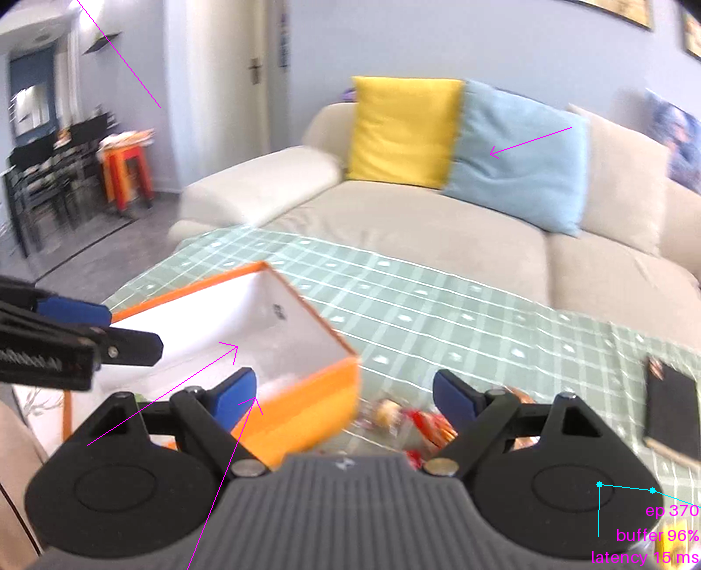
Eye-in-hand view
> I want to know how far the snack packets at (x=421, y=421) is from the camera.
0.32 meters
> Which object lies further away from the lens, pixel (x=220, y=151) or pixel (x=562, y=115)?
pixel (x=220, y=151)
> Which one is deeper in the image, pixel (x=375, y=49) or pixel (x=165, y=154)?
pixel (x=165, y=154)
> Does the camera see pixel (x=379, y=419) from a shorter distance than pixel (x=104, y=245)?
yes
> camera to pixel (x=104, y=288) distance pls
1.32 meters
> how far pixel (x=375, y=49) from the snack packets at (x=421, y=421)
1.42 meters
